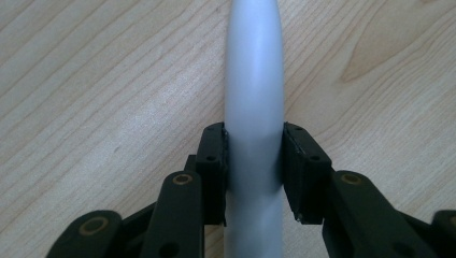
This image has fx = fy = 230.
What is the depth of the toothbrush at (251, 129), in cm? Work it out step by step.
Actual span ~ 2.1 cm
Opposite edges: (227, 129), (282, 129)
Apparent span = 282 - 227 = 55 px
Distance from the camera = focal length * actual span / apparent span = 230 * 2.1 / 55 = 8.8 cm
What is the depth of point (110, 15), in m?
0.106
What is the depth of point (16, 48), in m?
0.104
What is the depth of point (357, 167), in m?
0.117
